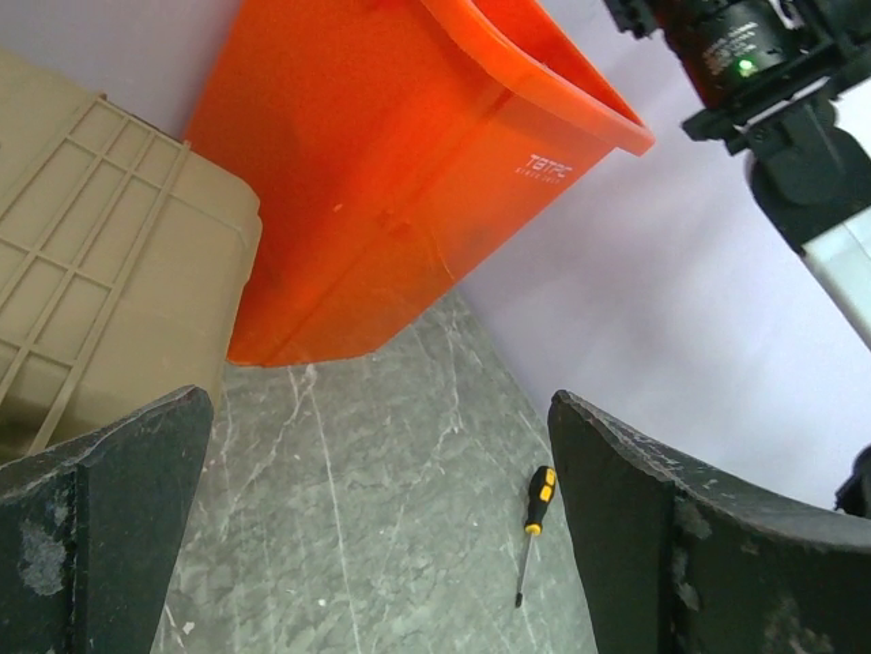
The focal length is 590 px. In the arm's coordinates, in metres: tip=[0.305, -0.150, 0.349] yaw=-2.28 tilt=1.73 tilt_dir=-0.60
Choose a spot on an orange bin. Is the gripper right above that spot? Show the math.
Orange bin: pixel (408, 116)
Spot straight below the gripper: (193, 581)
Offset right in the picture ≈ 0.026 m
Offset up in the picture ≈ 0.287 m
Picture right, in the arm's axes = (cos(yaw), sin(yaw)) = (cos(-2.28), sin(-2.28)) = (-0.651, -0.759)
Picture up, in the arm's axes = (-sin(yaw), cos(yaw)) = (0.759, -0.651)
Move = offset right * picture right + offset up * picture up = 0.026 * (-0.651, -0.759) + 0.287 * (0.759, -0.651) = (0.201, -0.207) m
Target = tip + move = (0.305, -0.150) + (0.201, -0.207) = (0.506, -0.357) m
Distance to move = sqrt(0.201^2 + (-0.207)^2) = 0.289 m
Lined up (within 0.02 m)? 0.289 >= 0.02, so no
